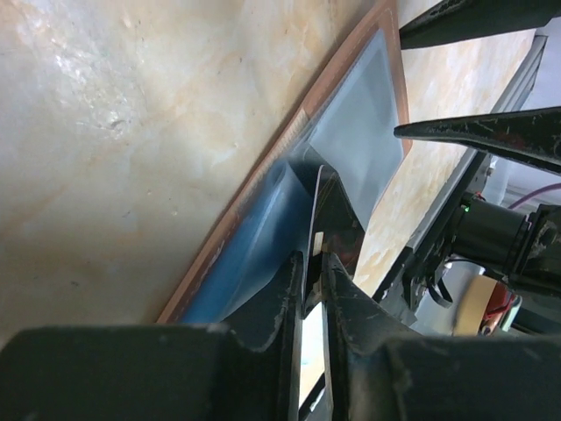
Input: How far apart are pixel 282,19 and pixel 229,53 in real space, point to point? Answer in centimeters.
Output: 2.3
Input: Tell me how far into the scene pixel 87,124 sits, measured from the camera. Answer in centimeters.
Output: 8.2
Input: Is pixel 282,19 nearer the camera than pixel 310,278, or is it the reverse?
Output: pixel 282,19
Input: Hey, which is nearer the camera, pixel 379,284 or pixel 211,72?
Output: pixel 211,72
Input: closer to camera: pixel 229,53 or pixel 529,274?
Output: pixel 229,53
